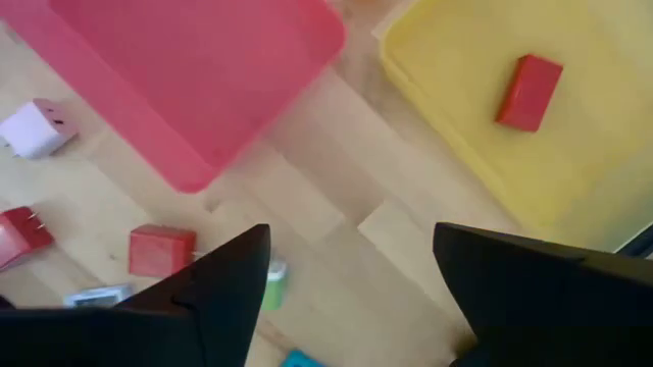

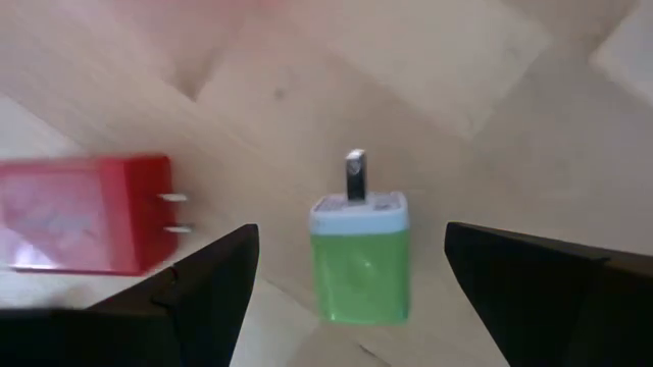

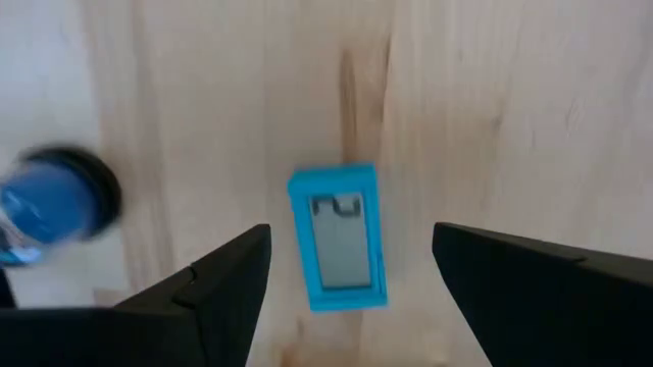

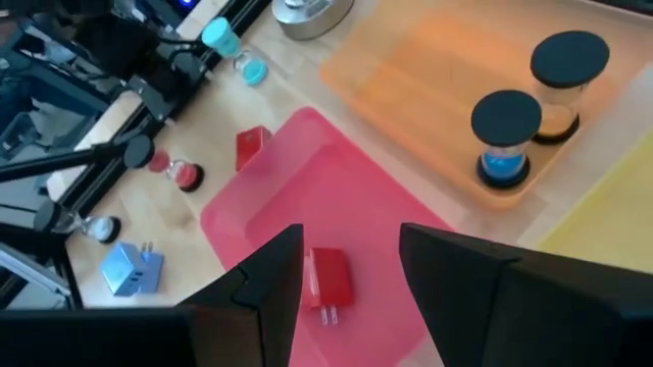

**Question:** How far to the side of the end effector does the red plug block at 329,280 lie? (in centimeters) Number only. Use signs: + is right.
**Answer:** -0.9

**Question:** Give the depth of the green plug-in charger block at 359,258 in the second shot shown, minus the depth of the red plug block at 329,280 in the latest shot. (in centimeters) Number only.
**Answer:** -21.5

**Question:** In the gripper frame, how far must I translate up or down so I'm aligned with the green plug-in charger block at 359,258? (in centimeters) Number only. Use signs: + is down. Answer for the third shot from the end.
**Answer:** 0.3

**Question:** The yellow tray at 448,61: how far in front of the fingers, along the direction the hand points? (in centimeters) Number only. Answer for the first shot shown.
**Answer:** 23.1

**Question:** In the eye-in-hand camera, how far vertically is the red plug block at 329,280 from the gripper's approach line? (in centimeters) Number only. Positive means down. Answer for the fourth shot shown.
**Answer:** 14.4

